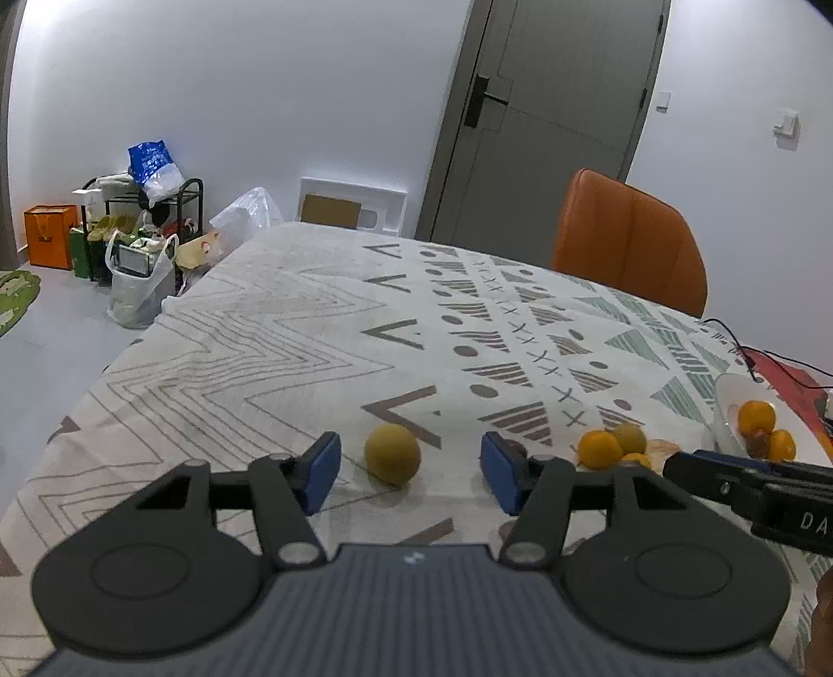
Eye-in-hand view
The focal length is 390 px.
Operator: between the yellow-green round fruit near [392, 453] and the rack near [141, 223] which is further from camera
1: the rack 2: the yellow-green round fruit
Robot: 1
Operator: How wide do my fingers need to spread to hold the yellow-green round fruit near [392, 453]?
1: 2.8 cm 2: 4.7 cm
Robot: 1
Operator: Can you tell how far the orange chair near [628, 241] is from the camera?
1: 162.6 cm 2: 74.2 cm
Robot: 2
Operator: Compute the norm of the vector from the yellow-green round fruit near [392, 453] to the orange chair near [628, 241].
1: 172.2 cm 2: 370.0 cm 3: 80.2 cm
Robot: 3
